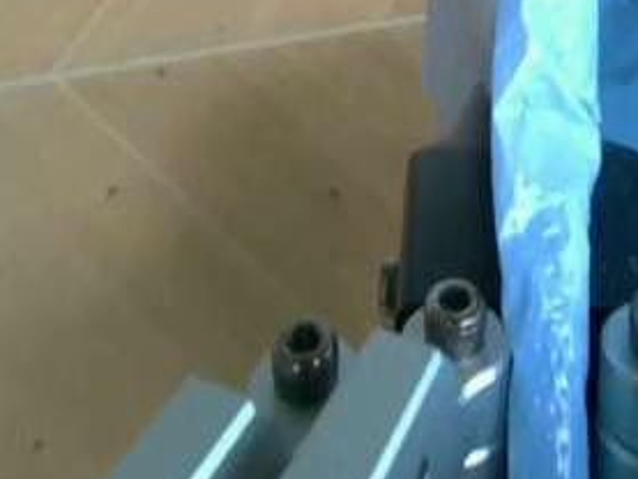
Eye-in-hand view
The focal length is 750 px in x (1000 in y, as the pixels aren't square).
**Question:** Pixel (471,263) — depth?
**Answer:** about 10.5 cm

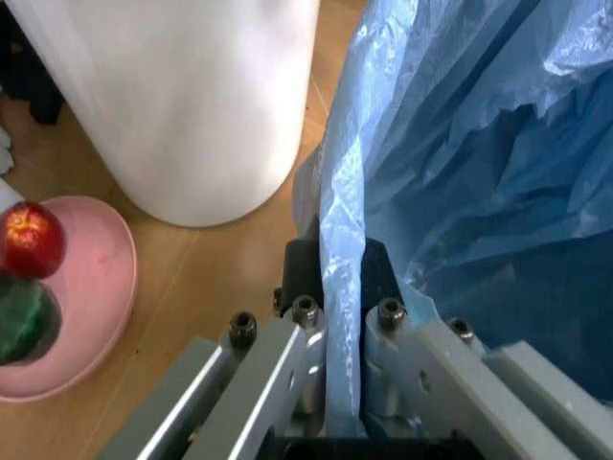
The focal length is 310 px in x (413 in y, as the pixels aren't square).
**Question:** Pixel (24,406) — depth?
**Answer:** about 38.2 cm

